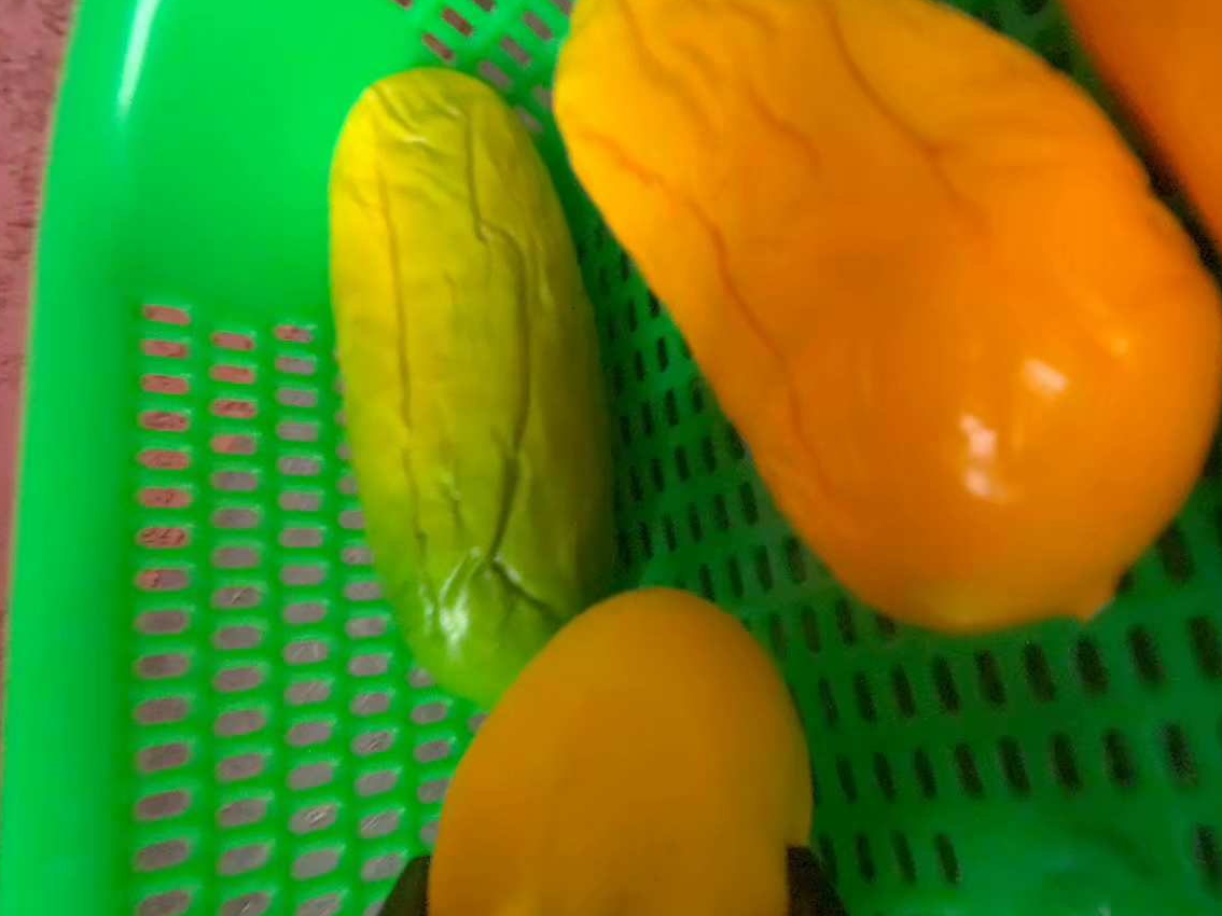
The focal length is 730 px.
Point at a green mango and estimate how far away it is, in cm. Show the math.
Position in the image: (468, 383)
Edge pixels: (343, 402), (600, 370)
Size in the image = √((600 − 343)² + (402 − 370)²) = 259 px
True size ≈ 4.7 cm
Distance = focal length × true size ÷ size in the image = 730 × 4.7 ÷ 259 = 13.2 cm
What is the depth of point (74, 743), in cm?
11.7
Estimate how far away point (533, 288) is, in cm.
13.1
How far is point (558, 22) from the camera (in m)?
0.148
